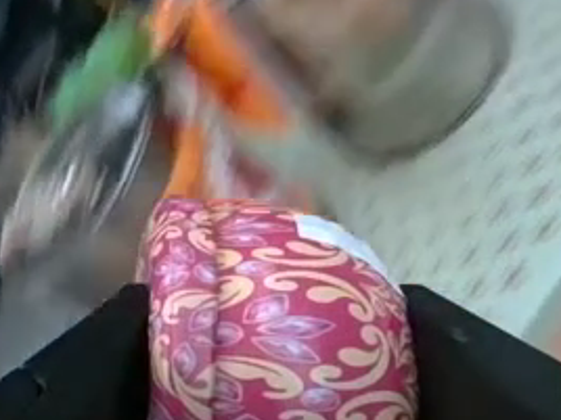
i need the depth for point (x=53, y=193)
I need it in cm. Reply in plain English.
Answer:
Point (x=53, y=193) has a depth from the camera of 21.4 cm.
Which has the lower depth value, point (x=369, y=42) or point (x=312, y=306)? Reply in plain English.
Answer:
From the camera's viewpoint, the closer of point (x=369, y=42) and point (x=312, y=306) is point (x=312, y=306).
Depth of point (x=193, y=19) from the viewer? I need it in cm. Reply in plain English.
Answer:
The depth at point (x=193, y=19) is 18.9 cm.
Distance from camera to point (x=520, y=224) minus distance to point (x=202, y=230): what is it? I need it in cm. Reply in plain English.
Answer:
The difference in camera distance, point (x=520, y=224) minus point (x=202, y=230), is 10.1 cm.
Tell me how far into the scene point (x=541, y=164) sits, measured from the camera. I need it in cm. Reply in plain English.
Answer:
The z-distance from the camera to point (x=541, y=164) is 20.5 cm.
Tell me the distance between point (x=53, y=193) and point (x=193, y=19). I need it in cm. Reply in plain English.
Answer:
A string stretched from point (x=53, y=193) to point (x=193, y=19) would measure 7.3 cm.
